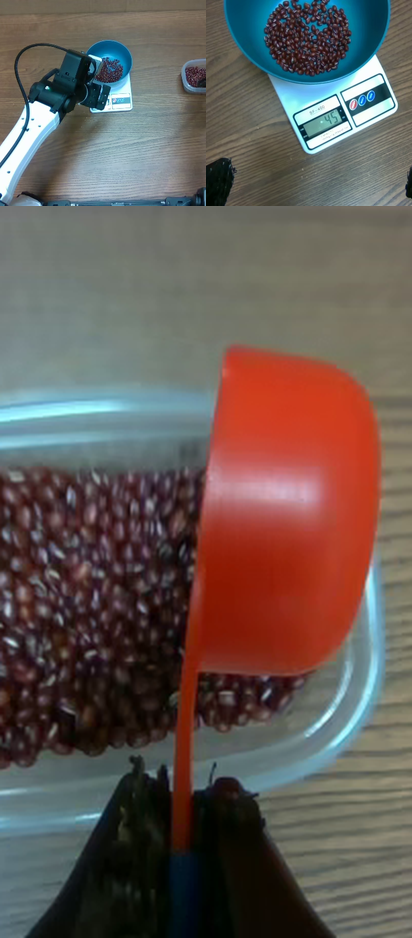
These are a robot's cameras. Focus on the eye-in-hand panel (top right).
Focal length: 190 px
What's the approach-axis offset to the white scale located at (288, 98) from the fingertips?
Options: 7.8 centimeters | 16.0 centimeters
16.0 centimeters
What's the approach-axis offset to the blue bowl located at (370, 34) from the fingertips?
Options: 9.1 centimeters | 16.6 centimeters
16.6 centimeters
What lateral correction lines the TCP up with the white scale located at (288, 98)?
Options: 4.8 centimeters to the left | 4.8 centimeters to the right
4.8 centimeters to the left
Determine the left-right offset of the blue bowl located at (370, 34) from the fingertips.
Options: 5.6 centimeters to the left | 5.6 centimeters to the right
5.6 centimeters to the right
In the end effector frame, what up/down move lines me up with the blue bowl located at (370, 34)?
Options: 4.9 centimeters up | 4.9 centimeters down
4.9 centimeters up
